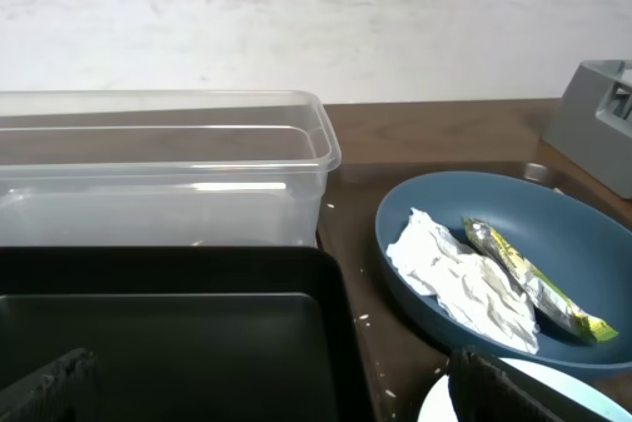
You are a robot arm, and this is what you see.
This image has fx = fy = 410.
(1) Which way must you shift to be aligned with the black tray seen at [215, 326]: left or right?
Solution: Left
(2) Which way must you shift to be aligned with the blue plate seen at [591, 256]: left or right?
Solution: Right
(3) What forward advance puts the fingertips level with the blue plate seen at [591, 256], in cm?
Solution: 21 cm
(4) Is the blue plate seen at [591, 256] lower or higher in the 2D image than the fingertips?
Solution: Higher
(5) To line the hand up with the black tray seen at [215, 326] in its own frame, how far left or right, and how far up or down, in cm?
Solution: Left by 4 cm and down by 12 cm
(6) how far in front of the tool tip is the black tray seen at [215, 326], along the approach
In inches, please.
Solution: 6 in
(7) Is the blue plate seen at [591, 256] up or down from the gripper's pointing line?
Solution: Down
